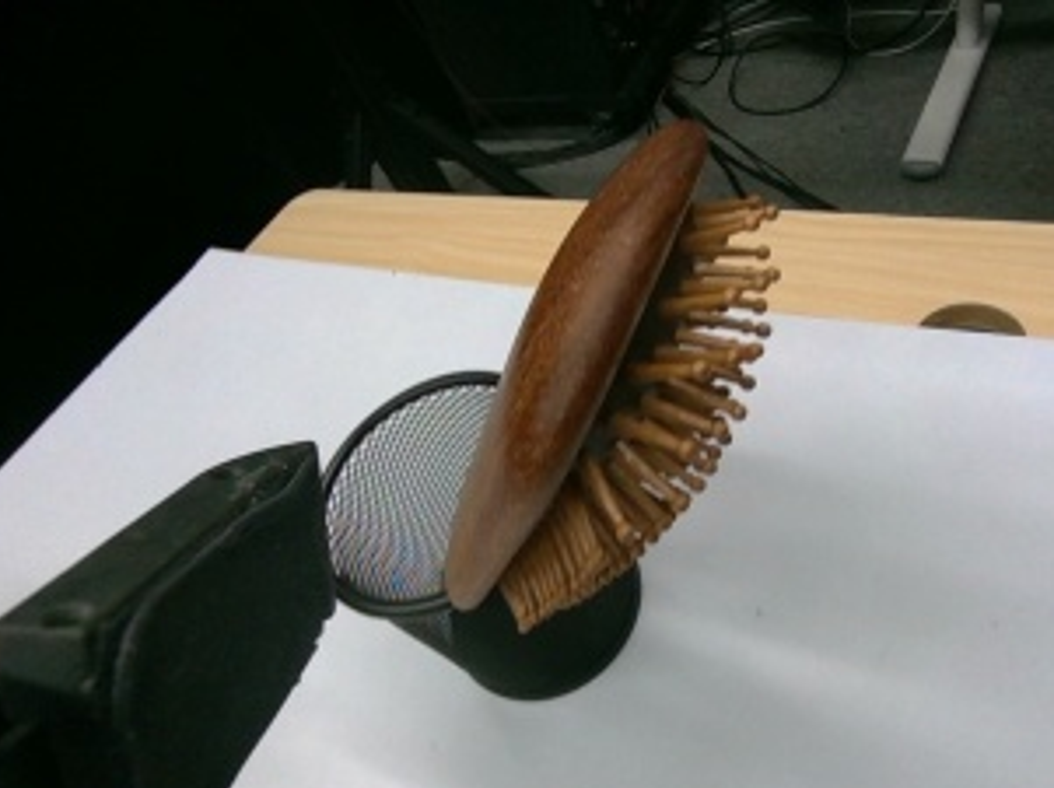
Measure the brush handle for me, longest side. around 10.7 centimetres
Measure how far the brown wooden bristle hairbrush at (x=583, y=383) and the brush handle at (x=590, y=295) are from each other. around 1.3 centimetres
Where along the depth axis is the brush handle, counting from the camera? around 11.4 centimetres
